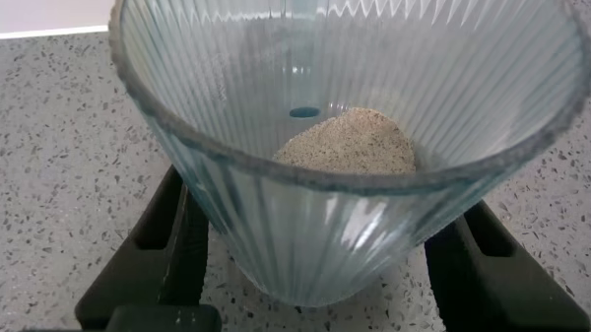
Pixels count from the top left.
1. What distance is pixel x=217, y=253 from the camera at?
approx. 5.9 inches
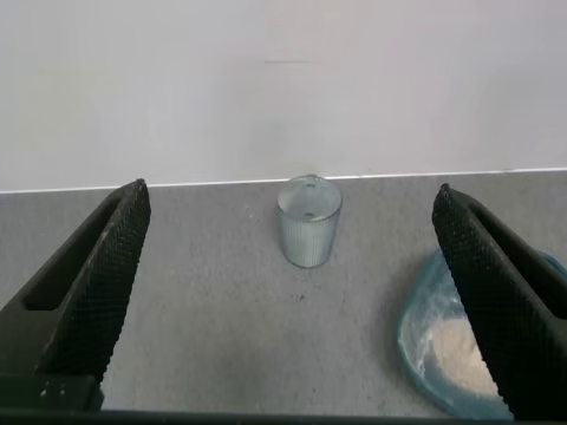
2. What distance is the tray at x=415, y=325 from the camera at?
approx. 17.5 inches
